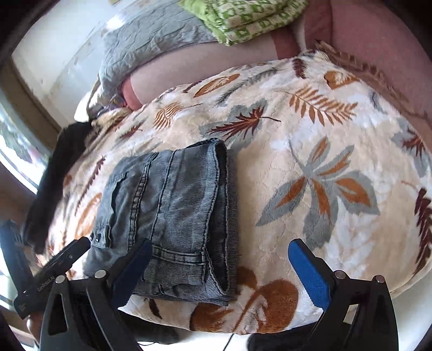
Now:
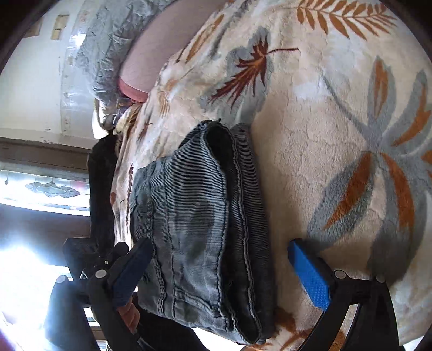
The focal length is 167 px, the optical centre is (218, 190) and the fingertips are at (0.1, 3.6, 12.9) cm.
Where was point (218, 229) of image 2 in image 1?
[208, 199]
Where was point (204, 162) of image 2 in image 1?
[207, 160]
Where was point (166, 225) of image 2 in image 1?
[160, 193]
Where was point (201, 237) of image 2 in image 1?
[191, 205]
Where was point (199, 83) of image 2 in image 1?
[204, 117]
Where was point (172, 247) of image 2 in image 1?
[158, 211]
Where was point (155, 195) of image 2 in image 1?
[154, 172]
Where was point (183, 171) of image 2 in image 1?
[189, 161]
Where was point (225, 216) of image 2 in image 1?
[214, 193]
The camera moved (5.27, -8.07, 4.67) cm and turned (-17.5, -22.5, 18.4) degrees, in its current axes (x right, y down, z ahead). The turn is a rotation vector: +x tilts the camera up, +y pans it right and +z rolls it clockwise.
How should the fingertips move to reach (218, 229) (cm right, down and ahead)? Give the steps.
Same point in image 1: (208, 199)
Lens distortion: small
With the camera's turn undone = (208, 199) rotated by (17.5, 22.5, -18.4) degrees = (271, 138)
Parallax in y = 138 - 229 = -91 px
Pixels from centre = 138 - 190 = -52 px
Depth = (focal length * move down - pixels from centre * move ahead) / parallax = (167 * (-8.07) - (-52) * 4.67) / (-91) = (-1347.69 - (-242.84)) / (-91) = -1104.85 / (-91) = 12.1 cm
Right of the camera = (x - centre x) * depth / focal length = (218 - 218) * 12.1 / 167 = 0.0 cm
Down from the camera = (y - centre y) * depth / focal length = (229 - 190) * 12.1 / 167 = 2.8 cm
From the fingertips = (right, down, depth) - fingertips = (0.0, 2.8, 12.1) - (0.1, 3.6, 12.9) = (-0.1, -0.8, -0.8) cm
Between the fingers? yes
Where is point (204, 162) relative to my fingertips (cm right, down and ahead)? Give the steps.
Same point in image 1: (207, 160)
Lens distortion: small
With the camera's turn undone = (207, 160) rotated by (17.5, 22.5, -18.4) degrees = (257, 95)
Parallax in y = 95 - 162 = -67 px
Pixels from centre = 95 - 190 = -95 px
Depth = (focal length * move down - pixels from centre * move ahead) / parallax = (167 * (-8.07) - (-95) * 4.67) / (-67) = (-1347.69 - (-443.65)) / (-67) = -904.04 / (-67) = 13.5 cm
Right of the camera = (x - centre x) * depth / focal length = (204 - 218) * 13.5 / 167 = -1.1 cm
Down from the camera = (y - centre y) * depth / focal length = (162 - 190) * 13.5 / 167 = -2.3 cm
From the fingertips = (right, down, depth) - fingertips = (-1.1, -2.3, 13.5) - (0.1, 3.6, 12.9) = (-1.2, -5.9, 0.6) cm
Between the fingers? no
